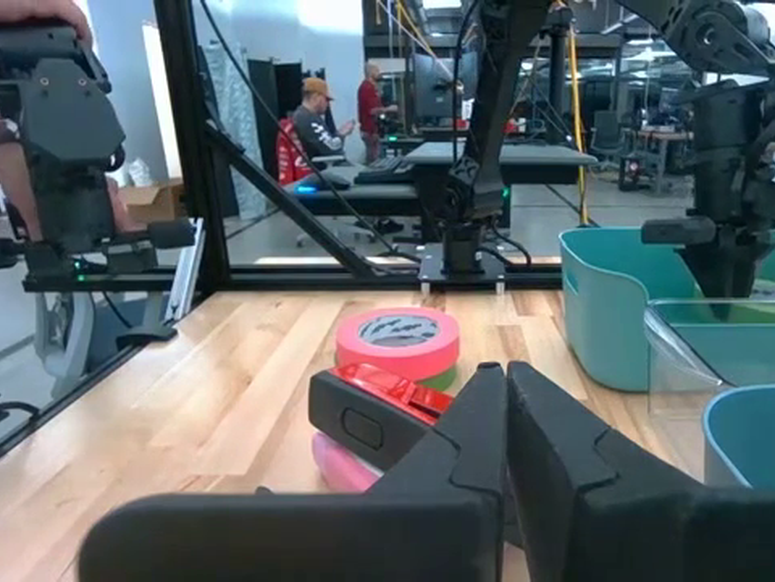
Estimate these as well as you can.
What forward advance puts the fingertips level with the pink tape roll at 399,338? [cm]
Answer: 35.1 centimetres
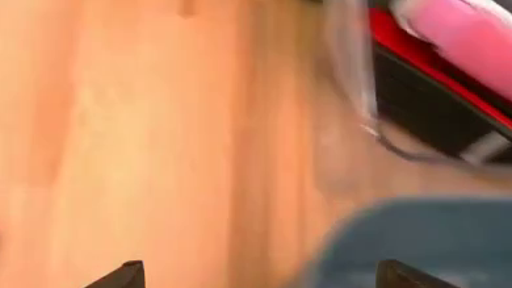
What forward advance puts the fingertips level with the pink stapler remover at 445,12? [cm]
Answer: 18.3 centimetres
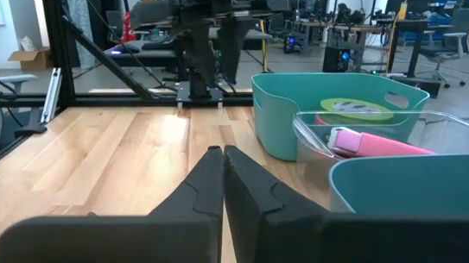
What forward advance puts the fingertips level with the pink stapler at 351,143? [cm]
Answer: 25.6 centimetres
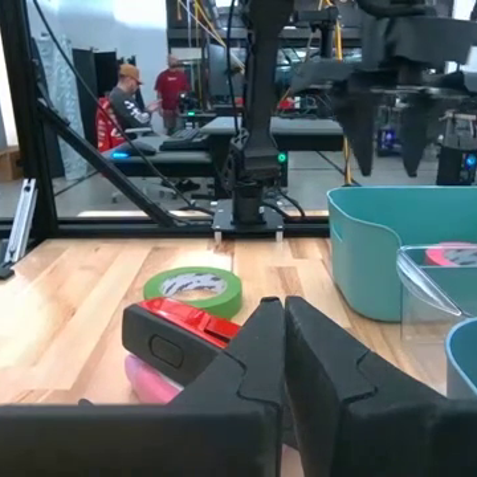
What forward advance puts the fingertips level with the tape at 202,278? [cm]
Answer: 40.0 centimetres
